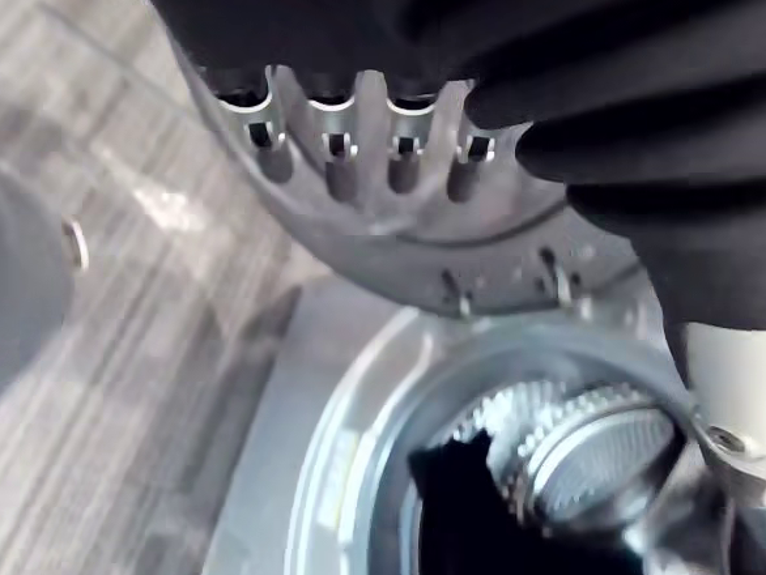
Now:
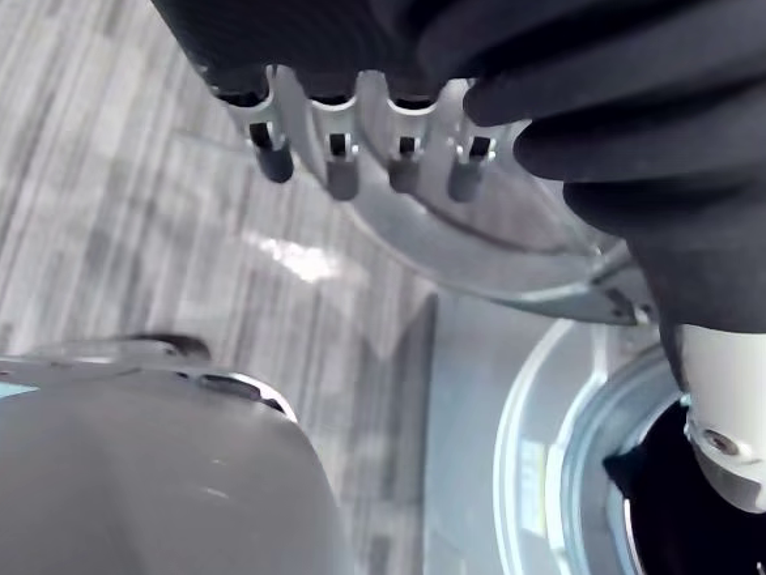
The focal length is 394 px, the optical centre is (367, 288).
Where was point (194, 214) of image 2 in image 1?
[35, 102]
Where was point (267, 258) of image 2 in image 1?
[115, 184]
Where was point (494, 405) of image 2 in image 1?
[323, 393]
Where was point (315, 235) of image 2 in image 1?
[184, 181]
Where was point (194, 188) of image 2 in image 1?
[44, 75]
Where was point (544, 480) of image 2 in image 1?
[349, 470]
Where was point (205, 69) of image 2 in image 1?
on the gripper
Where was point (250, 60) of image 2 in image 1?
on the gripper
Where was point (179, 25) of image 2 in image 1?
on the gripper
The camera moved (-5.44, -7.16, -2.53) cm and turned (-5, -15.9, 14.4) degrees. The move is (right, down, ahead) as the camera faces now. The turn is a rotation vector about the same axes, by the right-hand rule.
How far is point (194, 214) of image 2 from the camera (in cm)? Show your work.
Same point in image 1: (35, 102)
Lens distortion: small
Corrected for the turn = (35, 102) rotated by (5, 15.9, -14.4) degrees = (150, 161)
Disparity in y = 161 - 214 = -53 px
Pixels from centre = 161 - 288 = -127 px
Depth = (focal length * move down - pixels from centre * move ahead) / disparity = (394 * (-7.16) - (-127) * (-2.53)) / (-53) = (-2821.04 - 321.31) / (-53) = -3142.35 / (-53) = 59.3 cm
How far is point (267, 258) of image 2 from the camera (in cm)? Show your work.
Same point in image 1: (115, 184)
Lens distortion: small
Corrected for the turn = (115, 184) rotated by (5, 15.9, -14.4) degrees = (226, 209)
Disparity in y = 209 - 258 = -49 px
Pixels from centre = 209 - 288 = -79 px
Depth = (focal length * move down - pixels from centre * move ahead) / disparity = (394 * (-7.16) - (-79) * (-2.53)) / (-49) = (-2821.04 - 199.87) / (-49) = -3020.91 / (-49) = 61.7 cm
